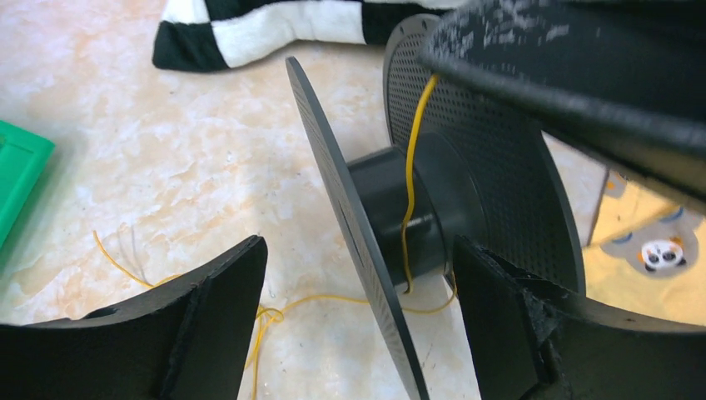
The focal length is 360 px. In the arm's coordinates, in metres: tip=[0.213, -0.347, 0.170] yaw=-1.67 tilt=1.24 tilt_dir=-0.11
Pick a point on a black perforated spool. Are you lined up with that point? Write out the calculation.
Black perforated spool: pixel (494, 135)
Going straight down, the gripper lands at: (357, 292)
Offset right in the picture ≈ 0.056 m
Offset up in the picture ≈ 0.043 m
Picture right, in the arm's axes = (cos(yaw), sin(yaw)) = (cos(-1.67), sin(-1.67)) = (-0.099, -0.995)
Picture up, in the arm's axes = (-sin(yaw), cos(yaw)) = (0.995, -0.099)
Move = offset right × picture right + offset up × picture up = 0.056 × (-0.099, -0.995) + 0.043 × (0.995, -0.099) = (0.037, -0.060) m
Goal = tip + move = (0.213, -0.347) + (0.037, -0.060) = (0.250, -0.407) m
Length of the move = √(0.037² + (-0.060)²) = 0.070 m
Lined up (within 0.02 m)? 0.070 ≥ 0.02, so no
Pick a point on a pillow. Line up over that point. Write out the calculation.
Pillow: pixel (216, 33)
Going straight down, the gripper lands at: (357, 292)
Offset right in the picture ≈ -0.130 m
Offset up in the picture ≈ 0.225 m
Picture right, in the arm's axes = (cos(yaw), sin(yaw)) = (cos(-1.67), sin(-1.67)) = (-0.099, -0.995)
Picture up, in the arm's axes = (-sin(yaw), cos(yaw)) = (0.995, -0.099)
Move = offset right × picture right + offset up × picture up = -0.130 × (-0.099, -0.995) + 0.225 × (0.995, -0.099) = (0.237, 0.107) m
Goal = tip + move = (0.213, -0.347) + (0.237, 0.107) = (0.450, -0.240) m
Length of the move = √(0.237² + 0.107²) = 0.260 m
Already lined up (within 0.02 m)? 0.260 ≥ 0.02, so no
